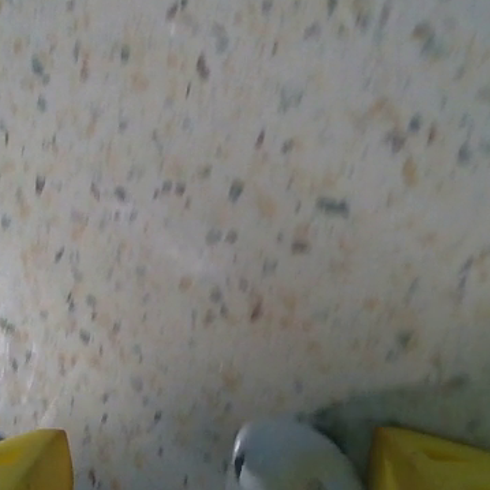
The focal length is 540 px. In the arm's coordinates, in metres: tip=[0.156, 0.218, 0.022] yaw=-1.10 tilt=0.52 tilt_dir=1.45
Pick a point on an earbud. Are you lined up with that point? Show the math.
Earbud: pixel (285, 464)
Spot straight below the gripper: (242, 428)
Error right in the picture ≈ 0.009 m
Error up in the picture ≈ -0.004 m
Picture right, in the arm's axes = (cos(yaw), sin(yaw)) = (cos(-1.10), sin(-1.10)) = (0.454, -0.891)
Picture up, in the arm's axes = (-sin(yaw), cos(yaw)) = (0.891, 0.454)
Move = error right × picture right + error up × picture up = 0.009 × (0.454, -0.891) + (-0.004) × (0.891, 0.454) = (0.001, -0.010) m
Goal = tip + move = (0.156, 0.218) + (0.001, -0.010) = (0.157, 0.208) m
Distance to move = √(0.001² + (-0.010)²) = 0.010 m
Lined up (within 0.02 m)? 0.010 < 0.02, so yes
